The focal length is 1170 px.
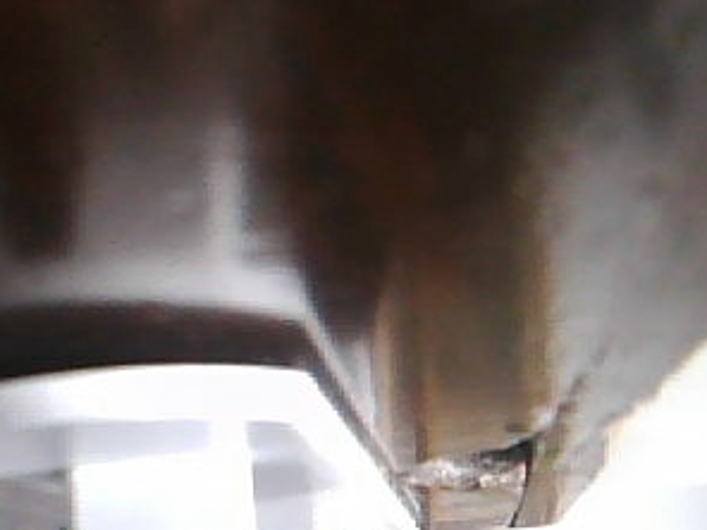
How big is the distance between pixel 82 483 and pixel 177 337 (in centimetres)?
1.7

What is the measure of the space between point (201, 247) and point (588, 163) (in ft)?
0.070

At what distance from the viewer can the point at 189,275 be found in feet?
0.232

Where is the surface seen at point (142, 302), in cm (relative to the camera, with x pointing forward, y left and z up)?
(7.4, 1.4, -0.2)

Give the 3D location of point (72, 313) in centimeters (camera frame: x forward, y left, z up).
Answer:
(7.6, 1.8, -0.3)

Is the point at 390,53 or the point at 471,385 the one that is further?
the point at 471,385

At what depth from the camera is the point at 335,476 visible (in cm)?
12.7

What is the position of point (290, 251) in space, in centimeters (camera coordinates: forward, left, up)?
(6.9, 0.4, 0.1)

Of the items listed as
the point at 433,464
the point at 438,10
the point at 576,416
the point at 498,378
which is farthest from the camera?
the point at 433,464

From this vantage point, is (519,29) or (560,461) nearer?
(519,29)

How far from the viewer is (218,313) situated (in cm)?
7.9

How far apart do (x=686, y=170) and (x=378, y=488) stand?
0.102m

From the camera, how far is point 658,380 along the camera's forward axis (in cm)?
13.3

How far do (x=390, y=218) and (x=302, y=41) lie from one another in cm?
2.1

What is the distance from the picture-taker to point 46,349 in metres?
0.084

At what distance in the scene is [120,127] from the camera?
0.050 meters

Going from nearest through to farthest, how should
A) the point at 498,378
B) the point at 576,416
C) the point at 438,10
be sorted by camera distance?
the point at 438,10, the point at 498,378, the point at 576,416

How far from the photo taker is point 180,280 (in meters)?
0.071

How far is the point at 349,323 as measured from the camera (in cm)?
8.6

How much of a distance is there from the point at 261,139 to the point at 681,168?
0.082 feet

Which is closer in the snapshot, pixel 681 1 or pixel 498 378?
pixel 681 1

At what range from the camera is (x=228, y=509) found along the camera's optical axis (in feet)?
0.303
